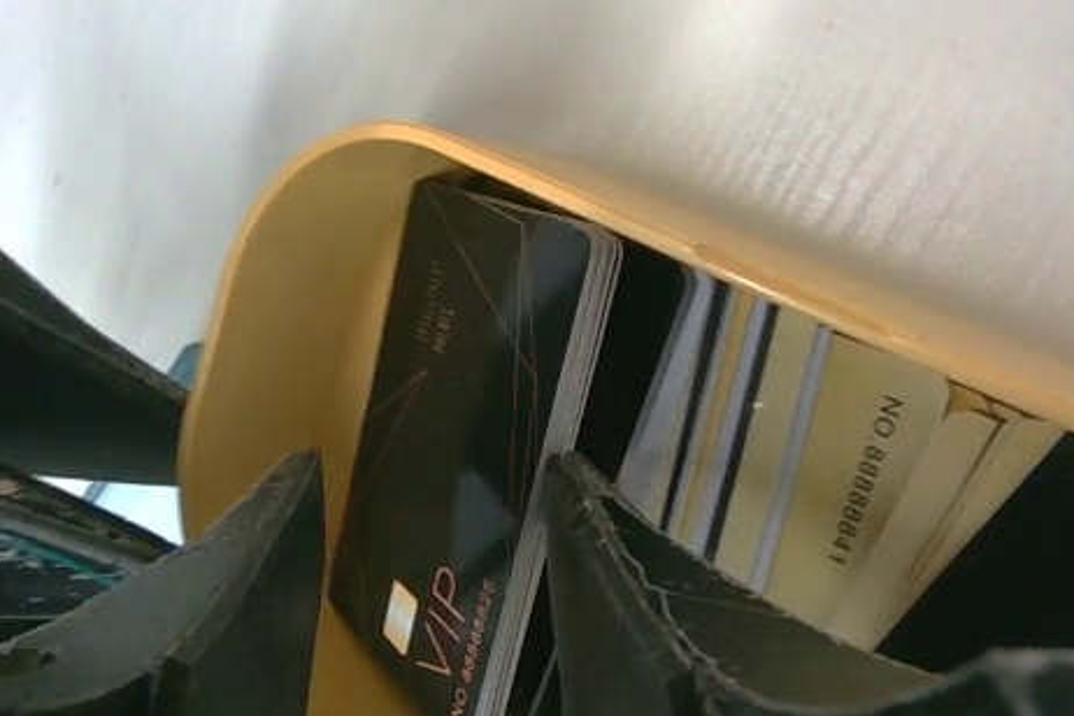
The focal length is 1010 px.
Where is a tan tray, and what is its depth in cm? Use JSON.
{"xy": [305, 284], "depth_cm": 18.1}
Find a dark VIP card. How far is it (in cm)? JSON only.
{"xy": [491, 273], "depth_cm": 15.6}
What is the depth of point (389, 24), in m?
0.206
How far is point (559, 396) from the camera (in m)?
0.147
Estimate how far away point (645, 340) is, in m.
0.146
